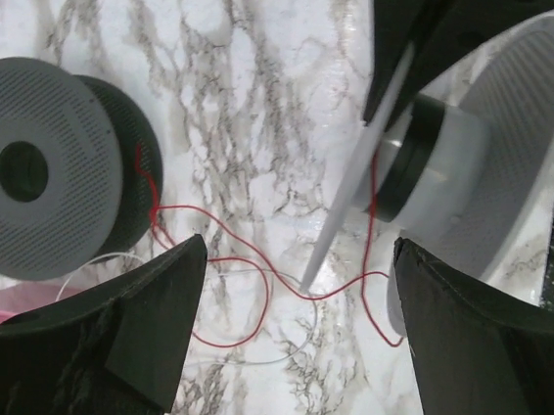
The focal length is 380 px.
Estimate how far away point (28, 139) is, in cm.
33.6
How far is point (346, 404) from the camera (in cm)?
37.5
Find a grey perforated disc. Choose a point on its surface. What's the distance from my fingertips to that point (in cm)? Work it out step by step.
Where the fingertips would meet: at (299, 248), depth ≈ 14.9 cm
Grey perforated disc: at (51, 234), depth ≈ 33.9 cm
Forward = object depth - fingertip depth = 33.9 - 14.9 = 19.0 cm
Right of the fingertips ≈ -23.0 cm
Down from the fingertips ≈ 1.2 cm
Straight-line distance = sqrt(forward^2 + right^2 + down^2) = sqrt(19.0^2 + (-23.0)^2 + 1.2^2) = 29.9 cm
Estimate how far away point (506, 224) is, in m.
0.152
